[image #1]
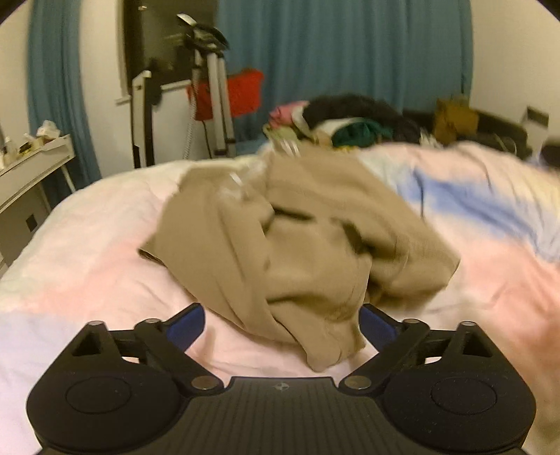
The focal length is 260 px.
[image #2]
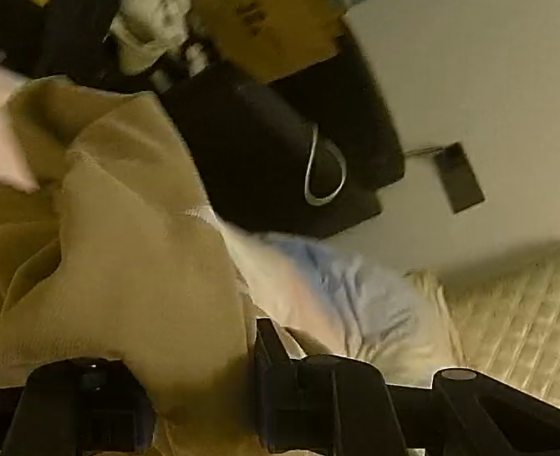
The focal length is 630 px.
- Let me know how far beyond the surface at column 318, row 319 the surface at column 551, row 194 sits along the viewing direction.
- by 0.61 metres
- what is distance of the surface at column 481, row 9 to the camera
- That's 1.68 metres.
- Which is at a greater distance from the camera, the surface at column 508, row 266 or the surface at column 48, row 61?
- the surface at column 508, row 266
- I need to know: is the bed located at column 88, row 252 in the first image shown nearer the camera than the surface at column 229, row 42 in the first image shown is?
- yes
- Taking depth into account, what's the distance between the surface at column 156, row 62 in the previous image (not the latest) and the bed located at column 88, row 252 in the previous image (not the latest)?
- It comes to 1.73 metres.
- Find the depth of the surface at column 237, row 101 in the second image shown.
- That's 0.99 metres.
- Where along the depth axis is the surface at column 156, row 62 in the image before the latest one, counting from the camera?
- Estimated at 1.27 metres.
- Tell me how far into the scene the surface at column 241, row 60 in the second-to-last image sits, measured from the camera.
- It's about 1.17 metres away.
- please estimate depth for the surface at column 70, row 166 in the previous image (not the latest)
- Depth: 1.25 metres.
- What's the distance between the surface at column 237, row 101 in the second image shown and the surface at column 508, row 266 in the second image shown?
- It comes to 0.85 metres.
